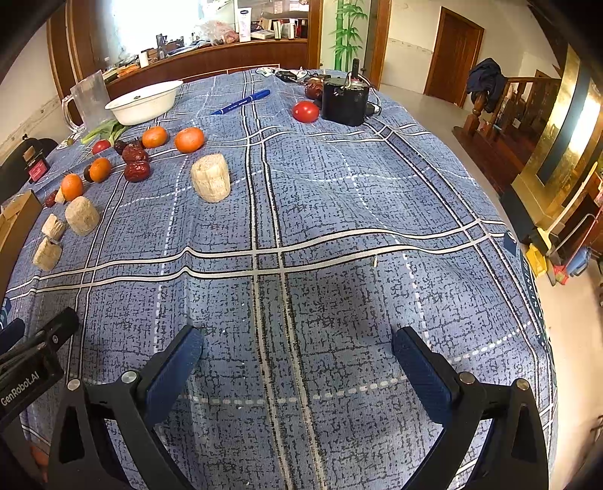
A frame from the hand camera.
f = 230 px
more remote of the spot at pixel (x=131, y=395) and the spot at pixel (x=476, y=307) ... The spot at pixel (x=476, y=307)
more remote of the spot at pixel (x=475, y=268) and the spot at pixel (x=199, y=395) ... The spot at pixel (x=475, y=268)
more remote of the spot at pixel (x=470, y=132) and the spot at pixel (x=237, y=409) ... The spot at pixel (x=470, y=132)
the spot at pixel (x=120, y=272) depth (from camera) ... 5.1 inches
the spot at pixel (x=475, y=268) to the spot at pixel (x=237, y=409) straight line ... 6.5 inches
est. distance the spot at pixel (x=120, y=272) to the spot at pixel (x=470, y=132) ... 128.0 inches
